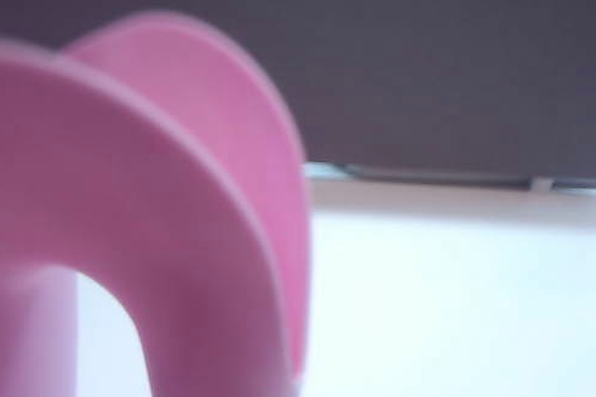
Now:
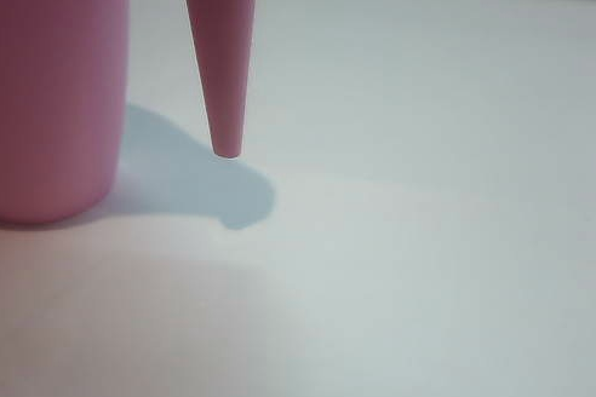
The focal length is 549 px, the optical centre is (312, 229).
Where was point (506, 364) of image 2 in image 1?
out of view
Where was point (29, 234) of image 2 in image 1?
out of view
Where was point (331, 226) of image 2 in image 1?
out of view
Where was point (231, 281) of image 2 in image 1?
out of view
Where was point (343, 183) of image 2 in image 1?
out of view
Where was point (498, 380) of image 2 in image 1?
out of view
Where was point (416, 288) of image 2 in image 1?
out of view
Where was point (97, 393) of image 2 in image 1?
out of view
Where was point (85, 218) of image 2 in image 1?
out of view
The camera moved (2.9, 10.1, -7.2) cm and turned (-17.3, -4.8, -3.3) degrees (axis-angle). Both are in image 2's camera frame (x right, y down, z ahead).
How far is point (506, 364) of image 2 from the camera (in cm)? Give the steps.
In image 1: out of view, so can't triangulate
Depth by eye ~ 23.8 cm
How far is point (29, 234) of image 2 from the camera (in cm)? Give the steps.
In image 1: out of view, so can't triangulate
Depth by eye ~ 28.2 cm
